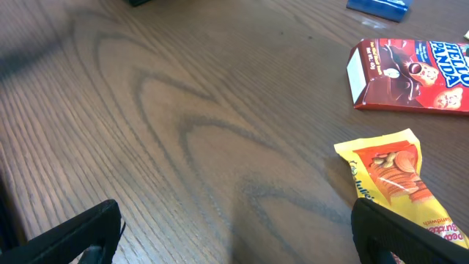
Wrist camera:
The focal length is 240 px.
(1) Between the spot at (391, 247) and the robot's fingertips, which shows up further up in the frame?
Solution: the robot's fingertips
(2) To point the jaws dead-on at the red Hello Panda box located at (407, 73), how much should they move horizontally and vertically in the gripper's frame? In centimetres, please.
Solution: right by 15.8 cm; up by 3.0 cm
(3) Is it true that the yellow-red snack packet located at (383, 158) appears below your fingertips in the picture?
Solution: no
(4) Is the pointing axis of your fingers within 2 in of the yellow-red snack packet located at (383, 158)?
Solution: no
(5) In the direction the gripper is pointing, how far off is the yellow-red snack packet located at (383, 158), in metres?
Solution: 0.089 m
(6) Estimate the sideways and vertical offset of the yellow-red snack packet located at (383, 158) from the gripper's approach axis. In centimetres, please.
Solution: right by 11.9 cm; down by 2.5 cm
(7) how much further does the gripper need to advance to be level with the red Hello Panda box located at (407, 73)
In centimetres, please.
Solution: 14.4 cm
